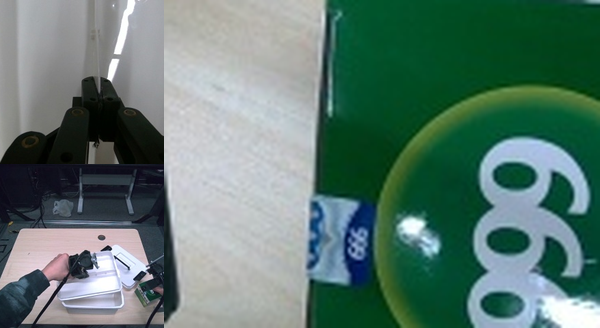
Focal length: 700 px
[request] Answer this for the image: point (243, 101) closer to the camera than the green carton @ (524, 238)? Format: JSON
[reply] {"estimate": false}
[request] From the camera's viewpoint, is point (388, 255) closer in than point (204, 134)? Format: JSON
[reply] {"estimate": true}
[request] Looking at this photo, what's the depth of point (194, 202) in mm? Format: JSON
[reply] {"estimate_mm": 204}
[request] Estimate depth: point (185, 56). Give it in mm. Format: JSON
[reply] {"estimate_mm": 198}
